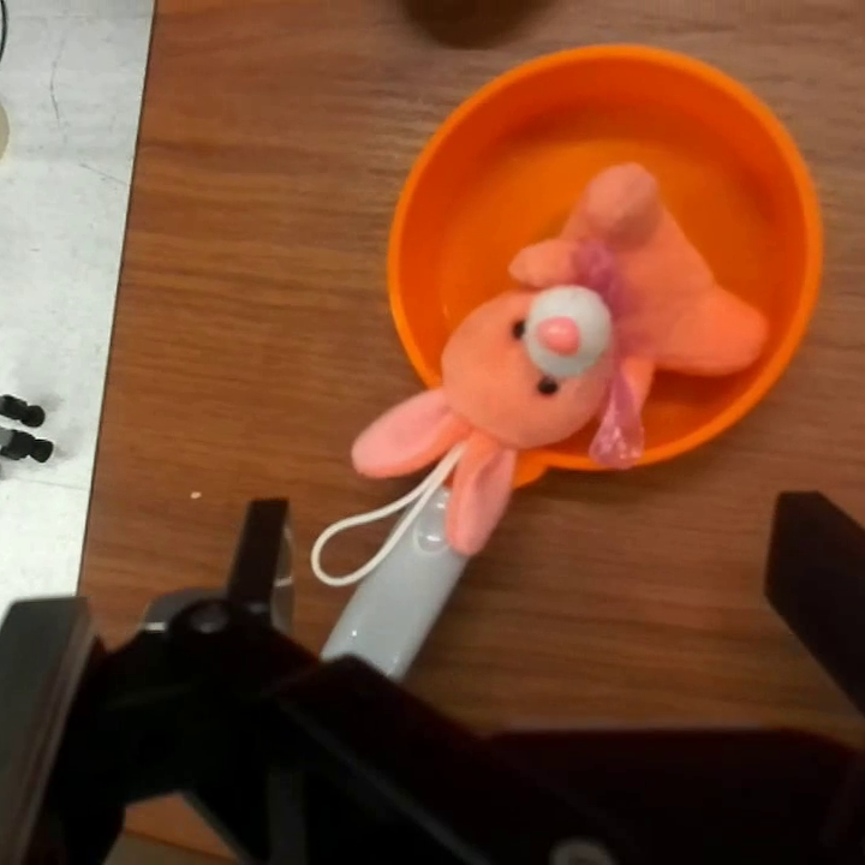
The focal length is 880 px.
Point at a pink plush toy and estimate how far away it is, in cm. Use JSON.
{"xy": [619, 310], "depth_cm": 18.0}
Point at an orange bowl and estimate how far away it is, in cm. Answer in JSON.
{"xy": [602, 106], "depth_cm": 20.6}
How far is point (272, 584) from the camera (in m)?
0.125
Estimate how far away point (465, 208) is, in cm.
21.9
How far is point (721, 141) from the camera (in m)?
0.191
